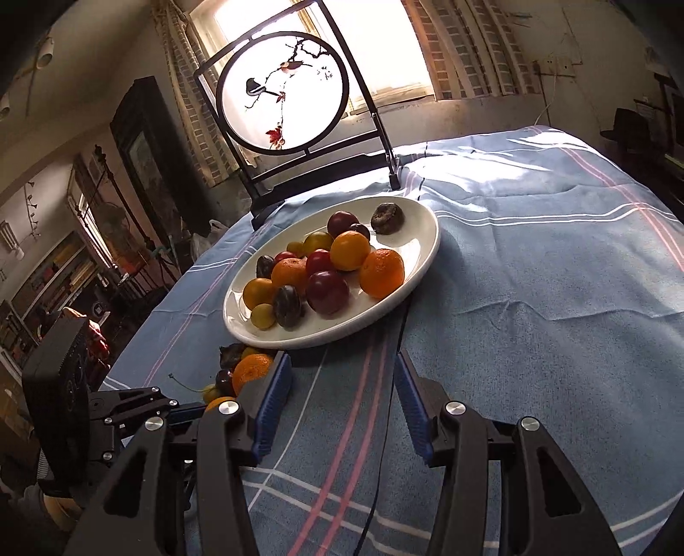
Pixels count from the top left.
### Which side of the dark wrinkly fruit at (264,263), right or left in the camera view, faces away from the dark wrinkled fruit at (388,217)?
Left

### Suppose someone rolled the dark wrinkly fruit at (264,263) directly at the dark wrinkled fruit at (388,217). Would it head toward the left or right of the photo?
Right

